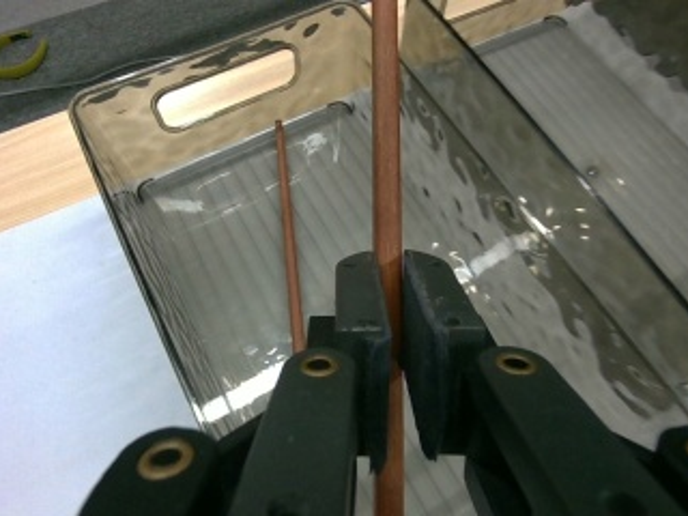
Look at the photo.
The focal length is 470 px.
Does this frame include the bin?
Yes.
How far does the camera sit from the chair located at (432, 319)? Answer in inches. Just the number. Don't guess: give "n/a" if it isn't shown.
n/a
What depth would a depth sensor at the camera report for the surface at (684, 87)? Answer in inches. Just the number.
11.7
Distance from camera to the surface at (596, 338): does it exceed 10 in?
No.
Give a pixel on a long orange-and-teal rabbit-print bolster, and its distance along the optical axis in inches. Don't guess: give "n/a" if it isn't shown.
n/a
